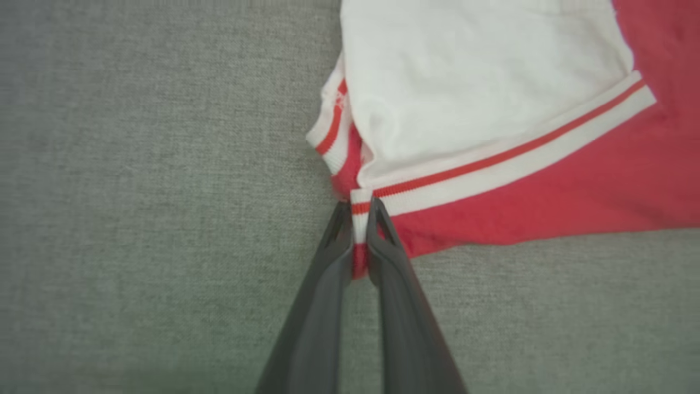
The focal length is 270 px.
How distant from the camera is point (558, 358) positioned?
107 millimetres

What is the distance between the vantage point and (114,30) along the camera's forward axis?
107mm

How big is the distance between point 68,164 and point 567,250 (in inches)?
8.05

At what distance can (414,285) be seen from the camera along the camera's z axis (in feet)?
0.219

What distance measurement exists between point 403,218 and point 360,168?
0.085 ft

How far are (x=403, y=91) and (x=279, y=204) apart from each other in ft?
0.224

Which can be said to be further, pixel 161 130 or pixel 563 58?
pixel 563 58

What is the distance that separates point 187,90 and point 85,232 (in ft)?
0.214

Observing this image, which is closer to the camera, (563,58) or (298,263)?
(298,263)

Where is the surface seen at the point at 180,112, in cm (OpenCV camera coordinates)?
(-6.6, -2.9, 10.3)

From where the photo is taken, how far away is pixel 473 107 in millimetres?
114

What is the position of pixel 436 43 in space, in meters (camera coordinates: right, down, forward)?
(0.038, -0.064, 0.117)

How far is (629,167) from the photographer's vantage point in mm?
117

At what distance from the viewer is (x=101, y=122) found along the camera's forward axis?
10.0cm

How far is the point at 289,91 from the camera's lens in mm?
109

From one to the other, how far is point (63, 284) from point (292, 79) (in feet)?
0.376

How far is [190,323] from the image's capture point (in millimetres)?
94

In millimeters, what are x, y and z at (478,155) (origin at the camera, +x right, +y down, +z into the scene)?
(55, -13, 113)

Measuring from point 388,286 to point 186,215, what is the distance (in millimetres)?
78

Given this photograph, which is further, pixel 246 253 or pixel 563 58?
pixel 563 58

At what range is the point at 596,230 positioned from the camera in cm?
11.5
